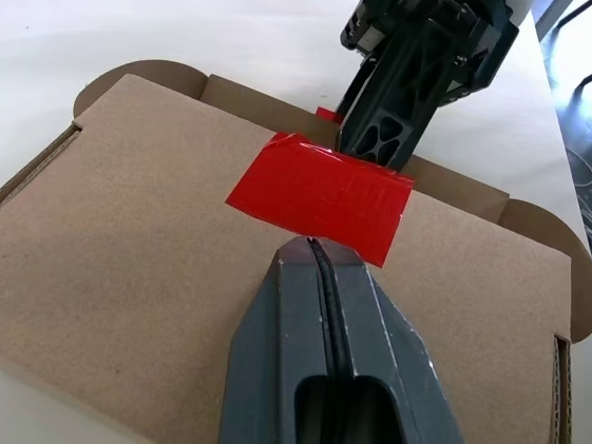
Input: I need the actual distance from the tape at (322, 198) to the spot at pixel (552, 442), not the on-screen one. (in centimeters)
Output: approx 7.5 centimetres
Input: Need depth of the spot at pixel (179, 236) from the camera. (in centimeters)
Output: The camera is 10.3 centimetres from the spot at pixel (179, 236).
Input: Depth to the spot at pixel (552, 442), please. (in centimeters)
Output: About 8.7 centimetres from the camera.
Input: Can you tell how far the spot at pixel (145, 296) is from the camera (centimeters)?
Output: 9.2 centimetres or so.
